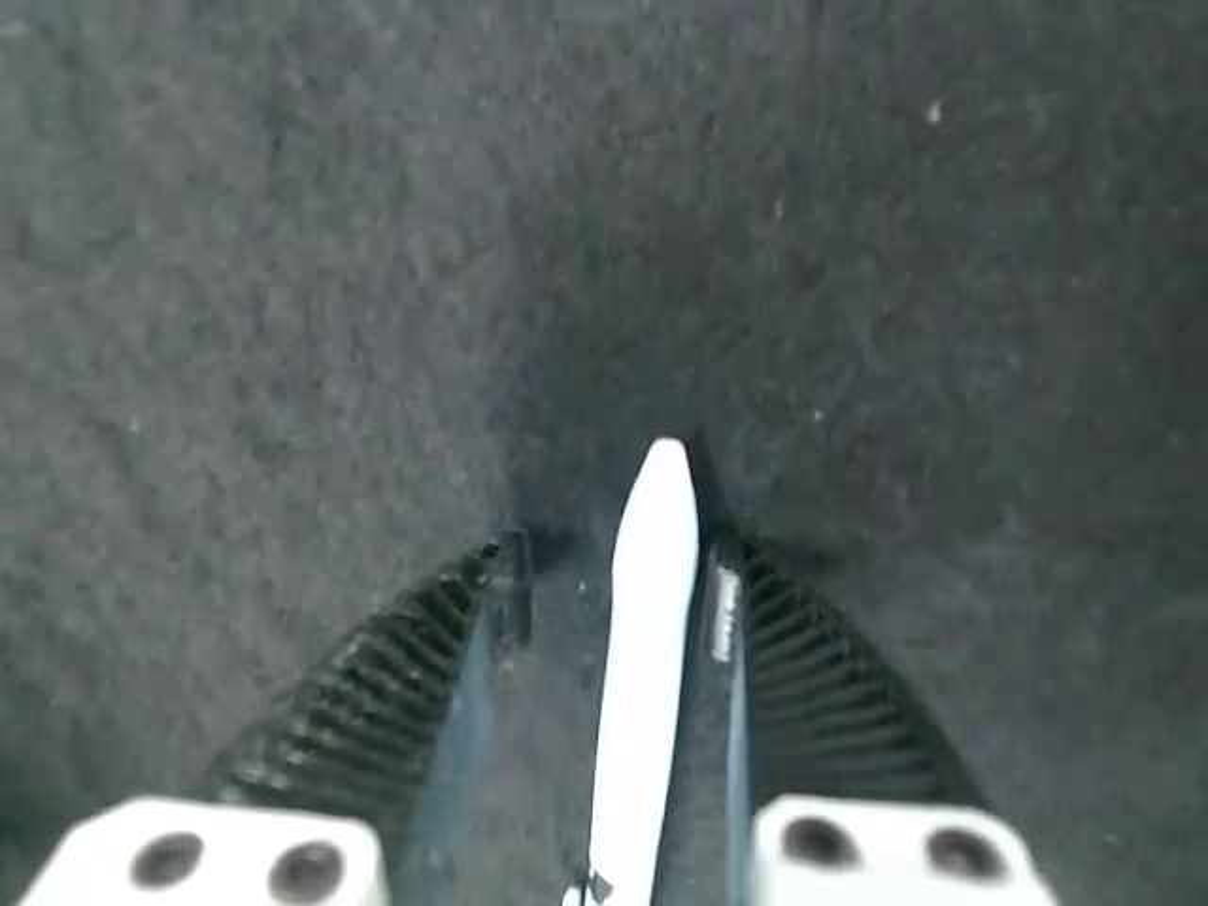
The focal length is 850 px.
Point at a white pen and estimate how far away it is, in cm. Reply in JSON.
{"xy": [650, 623], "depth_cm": 11.9}
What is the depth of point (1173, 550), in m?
0.115
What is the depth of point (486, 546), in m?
0.121
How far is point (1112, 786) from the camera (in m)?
0.135
